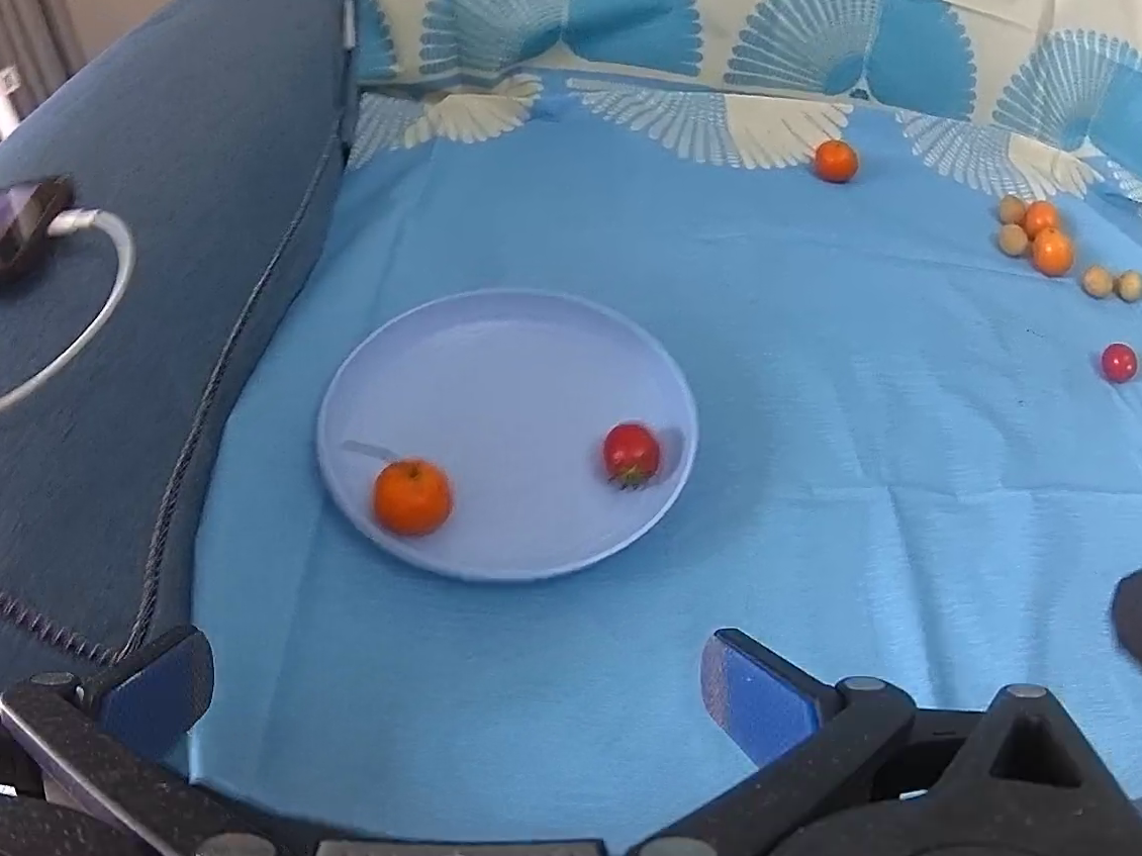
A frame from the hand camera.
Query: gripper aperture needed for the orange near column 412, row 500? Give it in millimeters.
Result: 39mm
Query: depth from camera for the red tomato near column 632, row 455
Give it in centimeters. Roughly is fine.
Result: 37cm
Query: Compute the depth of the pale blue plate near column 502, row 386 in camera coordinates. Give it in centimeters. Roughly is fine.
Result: 43cm
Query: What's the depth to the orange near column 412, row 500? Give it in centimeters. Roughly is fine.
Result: 36cm
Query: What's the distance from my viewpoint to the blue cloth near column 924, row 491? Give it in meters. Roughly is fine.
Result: 0.37m
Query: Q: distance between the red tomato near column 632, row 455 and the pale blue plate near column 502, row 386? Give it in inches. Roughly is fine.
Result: 4in
